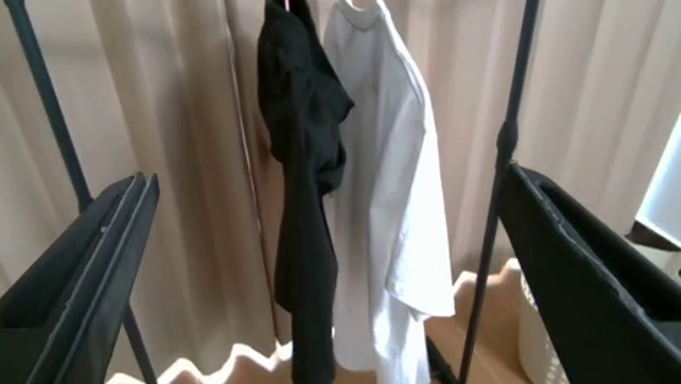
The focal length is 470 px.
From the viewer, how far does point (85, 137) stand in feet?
3.04

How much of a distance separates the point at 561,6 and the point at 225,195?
0.92m

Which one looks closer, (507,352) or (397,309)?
(397,309)

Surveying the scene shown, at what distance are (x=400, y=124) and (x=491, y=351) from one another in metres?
1.11

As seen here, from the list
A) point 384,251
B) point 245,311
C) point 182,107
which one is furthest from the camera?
point 245,311

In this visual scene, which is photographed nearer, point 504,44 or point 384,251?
point 384,251

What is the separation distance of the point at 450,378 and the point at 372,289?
786mm

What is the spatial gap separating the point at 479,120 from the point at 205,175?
0.72 metres

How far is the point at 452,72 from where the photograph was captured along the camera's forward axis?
1.16 meters

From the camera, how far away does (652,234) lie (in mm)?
1748

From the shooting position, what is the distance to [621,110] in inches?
57.48

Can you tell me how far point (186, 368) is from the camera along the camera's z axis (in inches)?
55.25

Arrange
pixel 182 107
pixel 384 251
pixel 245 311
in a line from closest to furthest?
pixel 384 251, pixel 182 107, pixel 245 311

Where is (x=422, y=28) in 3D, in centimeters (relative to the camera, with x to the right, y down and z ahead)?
(17.4, -35.8, 106.1)

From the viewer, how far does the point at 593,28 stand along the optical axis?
123.9cm

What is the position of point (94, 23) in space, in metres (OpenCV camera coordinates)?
(-0.452, -0.310, 0.827)

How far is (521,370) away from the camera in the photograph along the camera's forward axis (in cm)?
138.6

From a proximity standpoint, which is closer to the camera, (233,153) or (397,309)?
(397,309)

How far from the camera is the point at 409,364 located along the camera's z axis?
31.27 inches

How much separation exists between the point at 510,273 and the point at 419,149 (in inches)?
51.22

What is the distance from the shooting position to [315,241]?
548mm

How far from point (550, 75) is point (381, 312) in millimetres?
881

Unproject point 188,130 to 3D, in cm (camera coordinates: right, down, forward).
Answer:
(-33.6, -13.5, 100.9)
